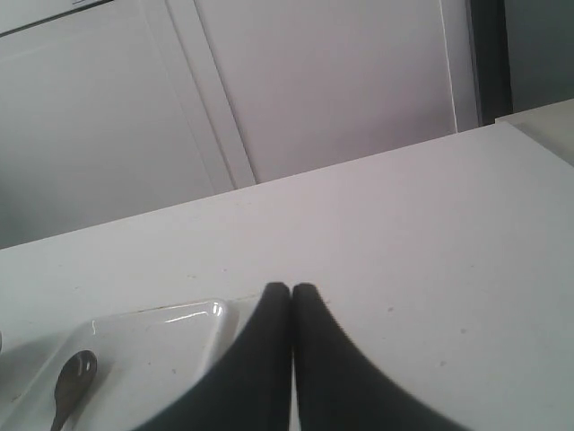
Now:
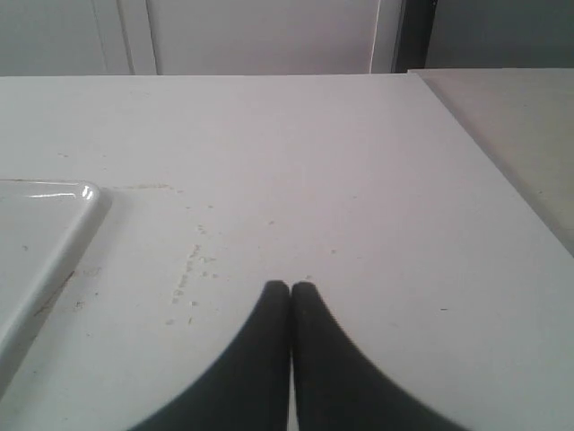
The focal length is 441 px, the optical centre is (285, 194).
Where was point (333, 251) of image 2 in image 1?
[462, 329]
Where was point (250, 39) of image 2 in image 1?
[330, 129]
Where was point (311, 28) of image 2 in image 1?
[385, 105]
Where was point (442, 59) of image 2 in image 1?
[530, 97]
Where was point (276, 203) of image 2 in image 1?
[390, 286]
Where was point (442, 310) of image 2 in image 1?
out of view
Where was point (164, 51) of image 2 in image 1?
[257, 160]
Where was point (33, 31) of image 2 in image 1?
[150, 172]
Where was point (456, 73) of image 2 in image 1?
[549, 109]
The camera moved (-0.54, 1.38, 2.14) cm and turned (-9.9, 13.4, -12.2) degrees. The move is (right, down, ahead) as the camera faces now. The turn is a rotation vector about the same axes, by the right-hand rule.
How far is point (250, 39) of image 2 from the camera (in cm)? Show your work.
Match in image 1: (330, 129)
Lens distortion: small
Corrected for the turn = (330, 129) rotated by (9.9, -13.4, 12.2) degrees = (248, 49)
Shift in y = 49 − 39 = 10 px
Pixels from centre = 49 − 194 = -145 px
Depth = (focal length × move down − pixels from centre × move ahead) / shift = (441 × 1.38 − (-145) × 2.14) / 10 = (608.58 − (-310.3)) / 10 = 918.88 / 10 = 91.9 cm
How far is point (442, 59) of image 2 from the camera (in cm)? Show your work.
Match in image 1: (530, 97)
Lens distortion: small
Corrected for the turn = (530, 97) rotated by (9.9, -13.4, 12.2) degrees = (437, 69)
Shift in y = 69 − 59 = 10 px
Pixels from centre = 69 − 194 = -125 px
Depth = (focal length × move down − pixels from centre × move ahead) / shift = (441 × 1.38 − (-125) × 2.14) / 10 = (608.58 − (-267.5)) / 10 = 876.08 / 10 = 87.6 cm
